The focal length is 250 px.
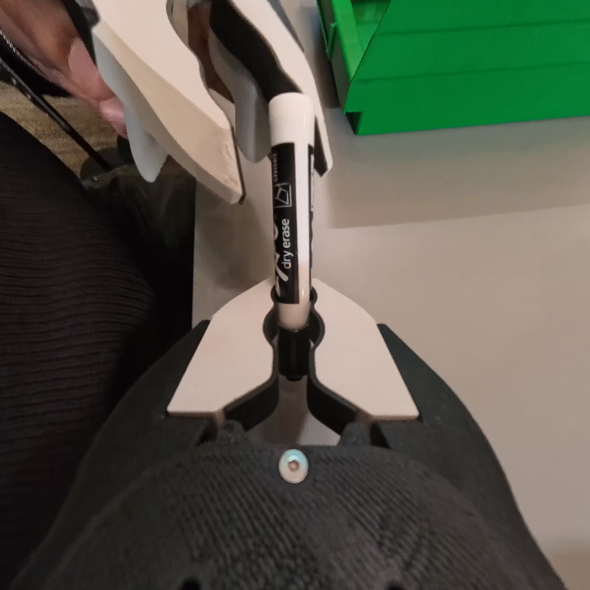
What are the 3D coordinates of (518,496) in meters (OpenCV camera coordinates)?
(0.137, 0.124, 0.152)

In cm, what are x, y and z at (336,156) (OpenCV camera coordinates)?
(3.6, -12.0, 21.5)

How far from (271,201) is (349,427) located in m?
0.18

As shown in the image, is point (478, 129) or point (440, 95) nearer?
point (440, 95)

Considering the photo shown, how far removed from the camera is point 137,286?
0.20 metres

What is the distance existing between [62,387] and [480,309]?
27.9 centimetres

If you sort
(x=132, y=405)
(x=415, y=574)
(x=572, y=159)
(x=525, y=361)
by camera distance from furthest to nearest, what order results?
(x=572, y=159), (x=525, y=361), (x=132, y=405), (x=415, y=574)

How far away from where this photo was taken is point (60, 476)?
5.53 inches

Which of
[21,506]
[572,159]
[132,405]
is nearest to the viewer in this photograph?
[132,405]

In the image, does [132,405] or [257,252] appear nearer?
[132,405]

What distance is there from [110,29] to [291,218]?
0.236ft

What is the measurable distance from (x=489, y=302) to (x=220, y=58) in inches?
8.92

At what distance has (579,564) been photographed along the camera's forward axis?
0.14 metres

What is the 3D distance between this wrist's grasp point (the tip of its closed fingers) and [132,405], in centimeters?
9.8

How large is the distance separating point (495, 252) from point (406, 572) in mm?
222

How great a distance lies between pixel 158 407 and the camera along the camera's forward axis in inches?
2.56

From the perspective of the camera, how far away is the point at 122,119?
0.419 ft

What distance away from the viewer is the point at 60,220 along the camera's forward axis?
17.3 cm

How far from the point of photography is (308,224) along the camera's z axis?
9.8 cm

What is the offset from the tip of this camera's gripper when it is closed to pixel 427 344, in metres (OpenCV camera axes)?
(0.094, 0.042, 0.029)

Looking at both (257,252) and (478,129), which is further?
(478,129)

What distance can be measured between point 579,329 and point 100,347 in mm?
333

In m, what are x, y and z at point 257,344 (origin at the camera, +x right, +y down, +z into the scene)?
(-0.013, 0.017, 0.086)

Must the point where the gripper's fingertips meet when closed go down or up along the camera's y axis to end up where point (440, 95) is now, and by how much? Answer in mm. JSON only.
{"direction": "up", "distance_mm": 144}

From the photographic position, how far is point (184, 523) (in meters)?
0.04

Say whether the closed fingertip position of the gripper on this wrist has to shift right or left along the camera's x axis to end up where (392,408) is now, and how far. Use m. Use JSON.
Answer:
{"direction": "right", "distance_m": 0.026}

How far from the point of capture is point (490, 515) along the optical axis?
4.7cm
